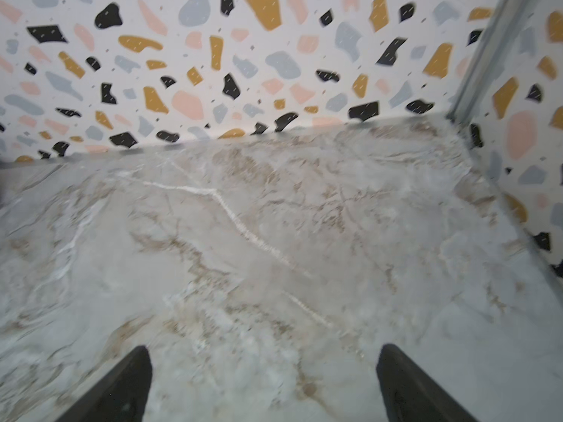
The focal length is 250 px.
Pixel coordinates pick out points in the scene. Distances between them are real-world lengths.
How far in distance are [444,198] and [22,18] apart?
0.669 m

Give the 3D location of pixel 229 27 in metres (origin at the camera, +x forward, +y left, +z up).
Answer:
(0.385, 0.080, 0.260)

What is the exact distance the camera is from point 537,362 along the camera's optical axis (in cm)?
26.3

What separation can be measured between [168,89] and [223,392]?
452 millimetres

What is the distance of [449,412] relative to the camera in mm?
66

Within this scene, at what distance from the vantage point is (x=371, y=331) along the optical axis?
0.946 ft

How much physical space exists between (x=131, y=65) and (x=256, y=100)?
0.219m

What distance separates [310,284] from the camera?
323 mm

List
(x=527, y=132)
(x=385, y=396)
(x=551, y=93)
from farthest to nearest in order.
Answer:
1. (x=527, y=132)
2. (x=551, y=93)
3. (x=385, y=396)

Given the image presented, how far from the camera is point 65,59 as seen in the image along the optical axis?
0.405 m

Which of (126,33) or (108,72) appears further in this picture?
(108,72)

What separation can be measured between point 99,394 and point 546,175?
0.499 meters

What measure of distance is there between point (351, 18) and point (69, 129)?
565 mm

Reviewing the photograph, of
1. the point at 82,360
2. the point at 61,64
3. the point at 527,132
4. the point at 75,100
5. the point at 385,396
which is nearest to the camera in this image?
the point at 385,396

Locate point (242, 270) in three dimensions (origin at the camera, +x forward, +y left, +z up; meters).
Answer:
(0.341, 0.054, -0.075)

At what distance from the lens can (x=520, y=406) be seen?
9.66 inches

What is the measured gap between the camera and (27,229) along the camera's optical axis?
417 mm

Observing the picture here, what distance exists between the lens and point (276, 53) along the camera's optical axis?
41.4 cm

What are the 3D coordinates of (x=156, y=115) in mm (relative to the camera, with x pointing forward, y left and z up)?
(492, 250, 176)

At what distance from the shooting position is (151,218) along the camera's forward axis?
0.405 m

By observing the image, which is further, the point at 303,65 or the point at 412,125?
the point at 412,125

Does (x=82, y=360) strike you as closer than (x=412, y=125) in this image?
Yes

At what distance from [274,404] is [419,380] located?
0.759ft
